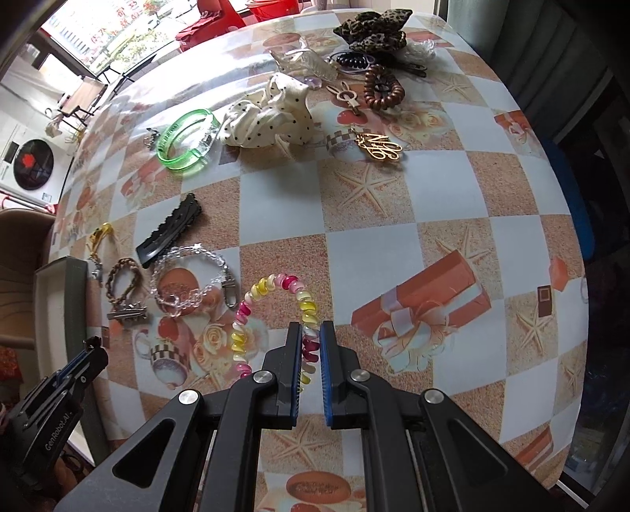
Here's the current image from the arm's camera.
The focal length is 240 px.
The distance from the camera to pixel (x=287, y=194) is 184 millimetres.
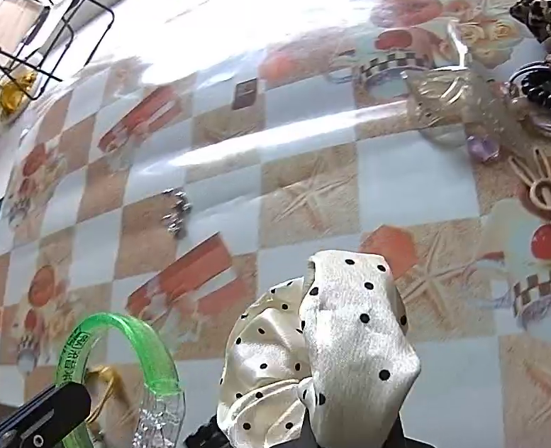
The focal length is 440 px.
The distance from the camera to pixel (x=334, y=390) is 91 millimetres.
